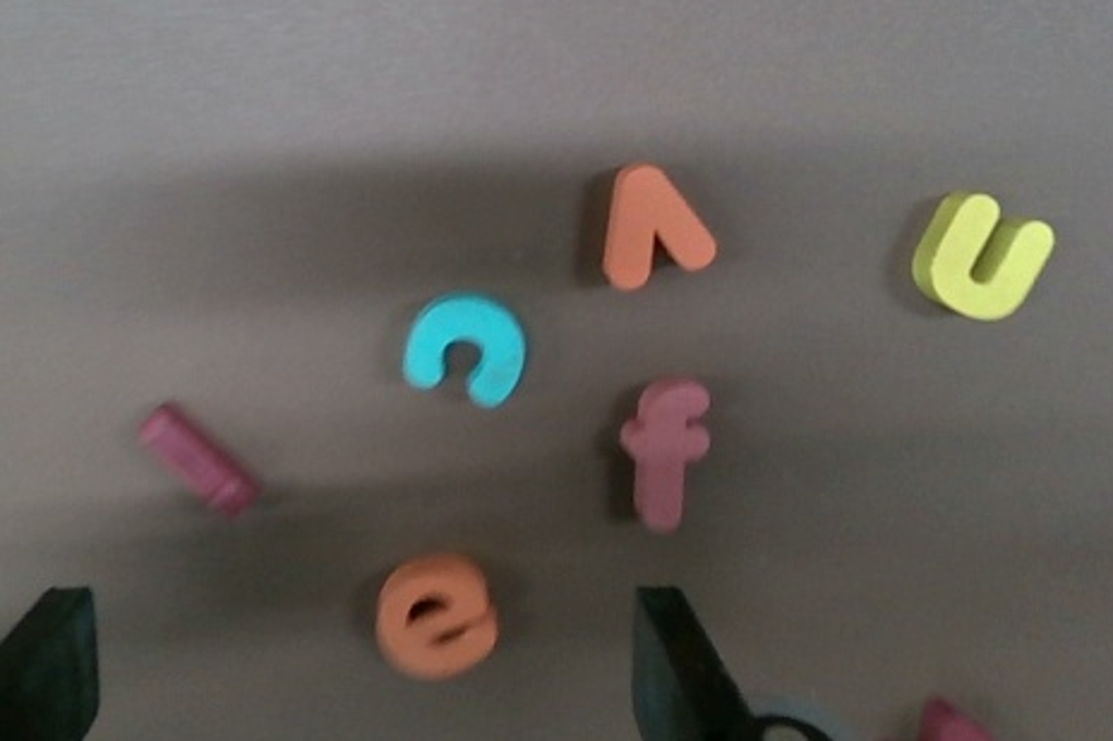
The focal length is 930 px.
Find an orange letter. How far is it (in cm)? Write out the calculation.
Pixel: (435, 619)
Edges: (437, 555), (437, 677)
Apparent size = 677 - 555 = 122 px
Physical size ≈ 2.7 cm
Depth = focal length × physical size / apparent size = 930 × 2.7 / 122 = 20.6 cm
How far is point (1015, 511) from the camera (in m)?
0.214
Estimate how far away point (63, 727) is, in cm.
13.7
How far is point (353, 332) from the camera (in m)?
0.199
